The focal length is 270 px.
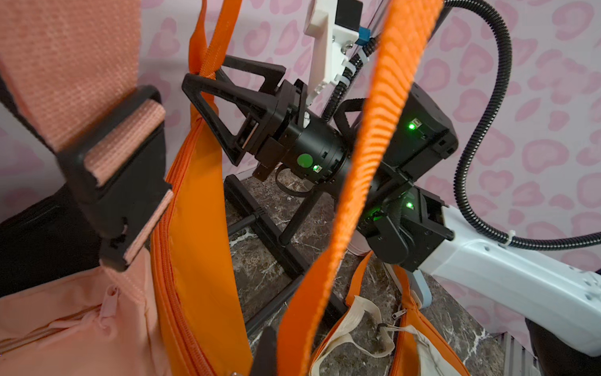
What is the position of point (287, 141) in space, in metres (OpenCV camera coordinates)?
(-0.013, -0.037, 0.227)

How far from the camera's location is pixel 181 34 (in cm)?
34.8

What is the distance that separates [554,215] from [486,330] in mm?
344

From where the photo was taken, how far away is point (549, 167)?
0.620 meters

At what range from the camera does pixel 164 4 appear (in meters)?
0.310

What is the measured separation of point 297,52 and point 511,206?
0.602 meters

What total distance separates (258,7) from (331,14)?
0.231 m

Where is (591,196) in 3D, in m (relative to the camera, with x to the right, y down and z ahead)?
(0.589, 0.016, 0.598)

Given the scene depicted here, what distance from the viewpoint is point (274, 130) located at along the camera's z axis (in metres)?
0.223

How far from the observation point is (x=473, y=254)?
264 mm

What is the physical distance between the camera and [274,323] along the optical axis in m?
0.476

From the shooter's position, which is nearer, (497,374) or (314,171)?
(314,171)

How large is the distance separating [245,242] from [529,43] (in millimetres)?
686

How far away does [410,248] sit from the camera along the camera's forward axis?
27.0 centimetres

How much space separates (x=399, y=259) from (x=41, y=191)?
465 mm

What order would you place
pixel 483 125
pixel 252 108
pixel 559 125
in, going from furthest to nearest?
1. pixel 559 125
2. pixel 483 125
3. pixel 252 108

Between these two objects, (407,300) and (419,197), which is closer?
(419,197)

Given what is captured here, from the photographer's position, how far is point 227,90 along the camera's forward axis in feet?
0.710

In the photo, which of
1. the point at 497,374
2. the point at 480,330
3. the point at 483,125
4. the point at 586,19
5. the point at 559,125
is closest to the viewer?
the point at 483,125

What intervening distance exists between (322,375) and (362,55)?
462 millimetres

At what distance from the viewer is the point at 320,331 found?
0.508 meters

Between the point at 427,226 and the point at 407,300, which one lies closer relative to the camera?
the point at 427,226

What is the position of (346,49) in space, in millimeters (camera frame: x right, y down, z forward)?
(42, -123, 256)
